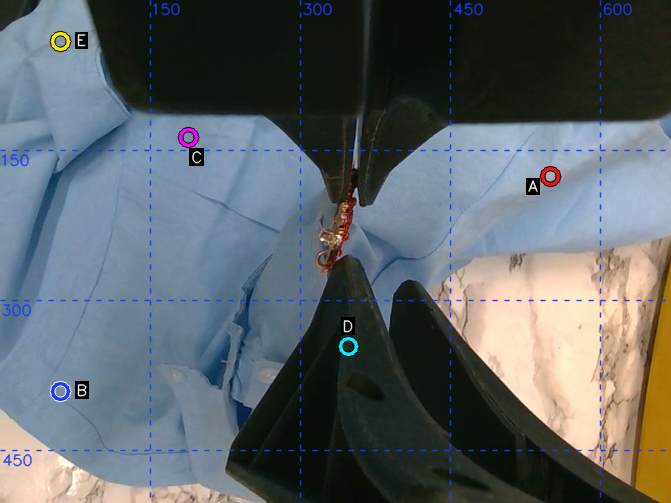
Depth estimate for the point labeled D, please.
Approximately 9.9 centimeters.
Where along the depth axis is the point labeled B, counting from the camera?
Approximately 26.5 centimeters.
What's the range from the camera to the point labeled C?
Approximately 29.2 centimeters.
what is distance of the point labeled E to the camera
Approximately 24.6 centimeters.
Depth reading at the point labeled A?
Approximately 22.2 centimeters.
